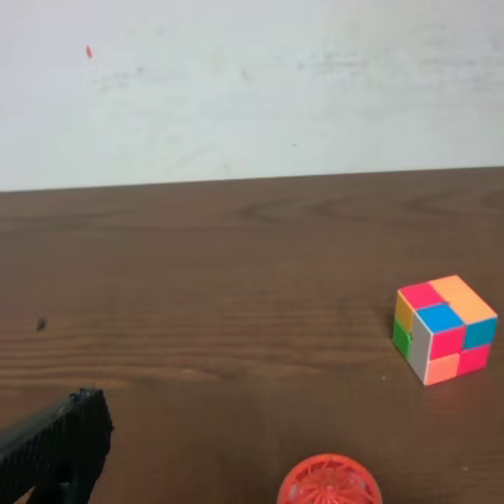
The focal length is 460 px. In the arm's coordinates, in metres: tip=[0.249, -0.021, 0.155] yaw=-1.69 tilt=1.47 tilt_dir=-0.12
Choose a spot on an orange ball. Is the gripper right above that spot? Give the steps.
Orange ball: at (329, 480)
Going straight down, the gripper lands: below the image
Gap right in the image ≈ 0.006 m
Gap up in the image ≈ 0.071 m
Image right, in the arm's axes = (cos(yaw), sin(yaw)) = (cos(-1.69), sin(-1.69)) = (-0.119, -0.993)
Image up, in the arm's axes = (-sin(yaw), cos(yaw)) = (0.993, -0.119)
Move = gap right · image right + gap up · image up = 0.006 · (-0.119, -0.993) + 0.071 · (0.993, -0.119) = (0.070, -0.014) m
Target = tip + move = (0.249, -0.021) + (0.070, -0.014) = (0.319, -0.035) m
Distance to move = √(0.070² + (-0.014)²) = 0.071 m
Lined up (within 0.02 m)? 0.071 ≥ 0.02, so no
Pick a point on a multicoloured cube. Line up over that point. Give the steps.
Multicoloured cube: at (444, 329)
Going straight down, the gripper lands: below the image
Gap right in the image ≈ 0.079 m
Gap up in the image ≈ 0.156 m
Image right, in the arm's axes = (cos(yaw), sin(yaw)) = (cos(-1.69), sin(-1.69)) = (-0.119, -0.993)
Image up, in the arm's axes = (-sin(yaw), cos(yaw)) = (0.993, -0.119)
Move = gap right · image right + gap up · image up = 0.079 · (-0.119, -0.993) + 0.156 · (0.993, -0.119) = (0.146, -0.097) m
Target = tip + move = (0.249, -0.021) + (0.146, -0.097) = (0.395, -0.118) m
Distance to move = √(0.146² + (-0.097)²) = 0.175 m
Lined up already (within 0.02 m)? 0.175 ≥ 0.02, so no
